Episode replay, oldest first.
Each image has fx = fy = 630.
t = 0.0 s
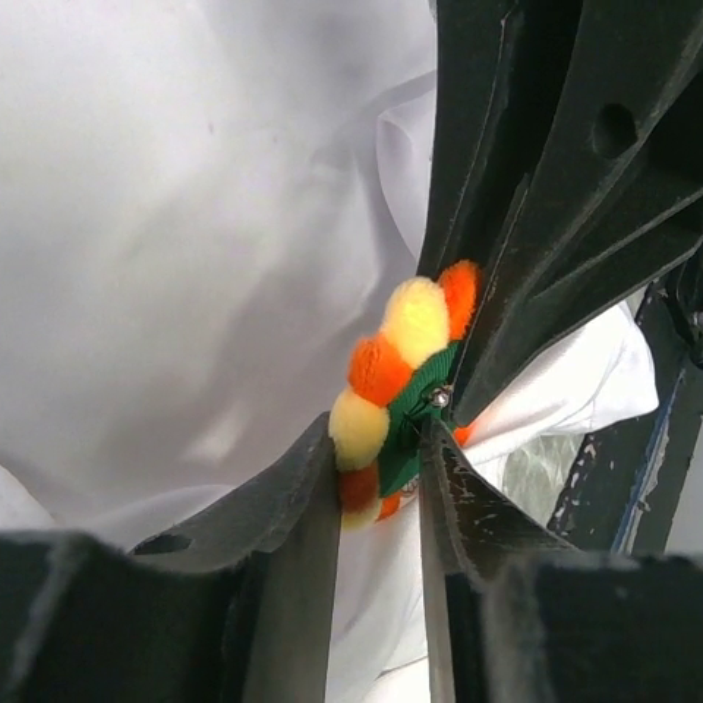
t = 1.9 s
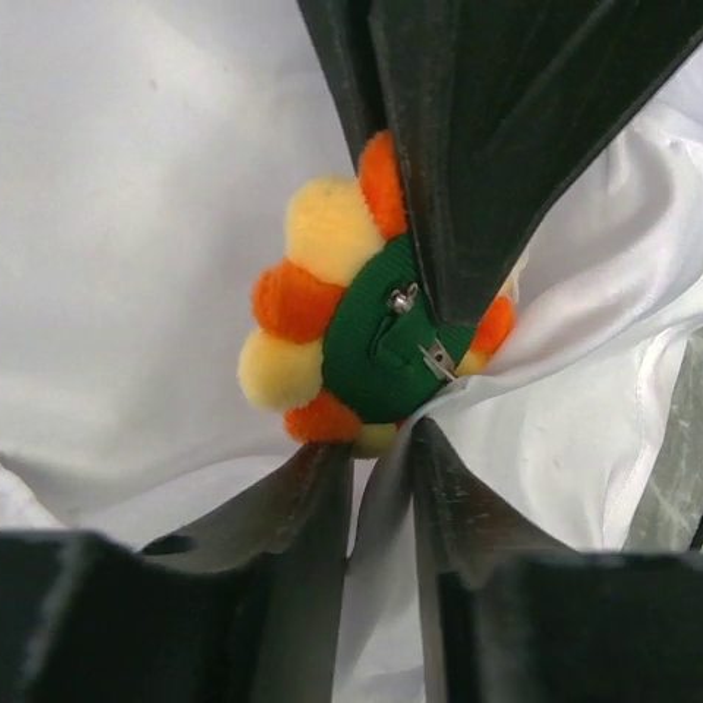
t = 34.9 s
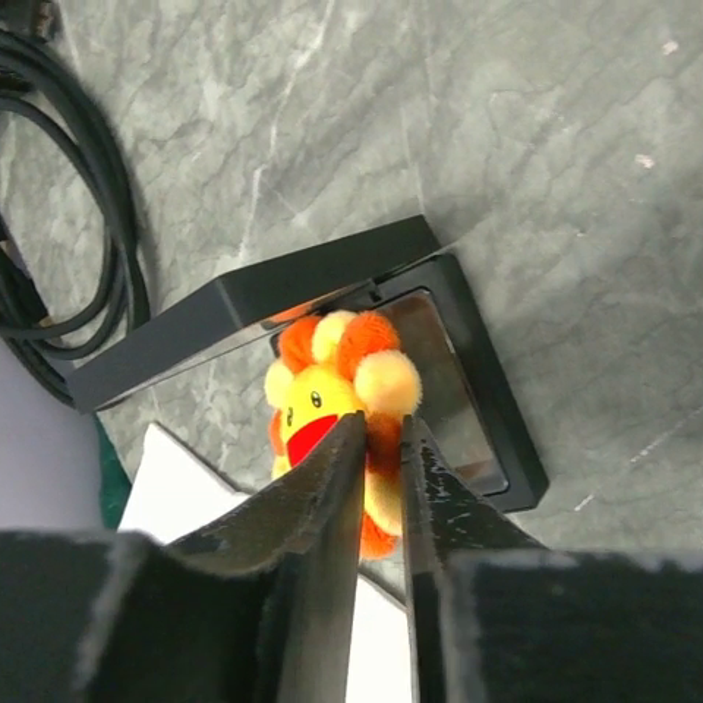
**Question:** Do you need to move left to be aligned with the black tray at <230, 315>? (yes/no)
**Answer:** yes

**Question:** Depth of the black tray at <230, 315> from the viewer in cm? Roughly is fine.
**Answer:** 11cm

